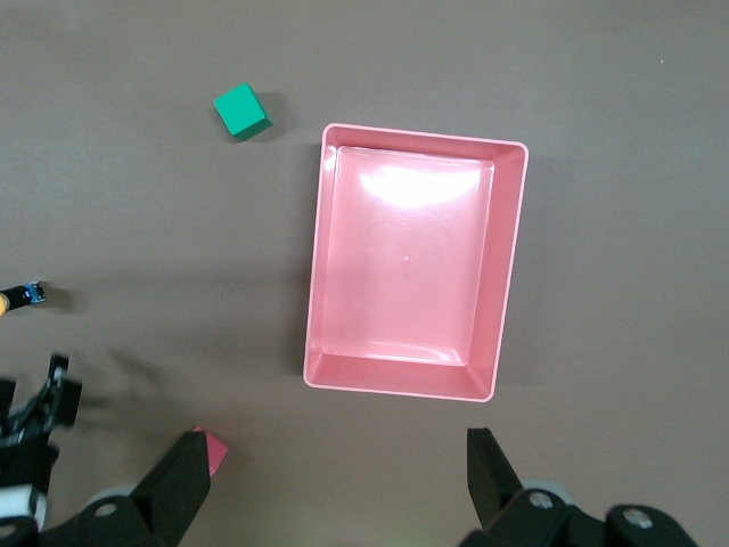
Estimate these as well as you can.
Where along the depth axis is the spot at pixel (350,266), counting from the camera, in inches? About 25 inches
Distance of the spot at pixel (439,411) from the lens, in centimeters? About 67 centimeters
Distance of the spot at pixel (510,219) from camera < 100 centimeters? Yes
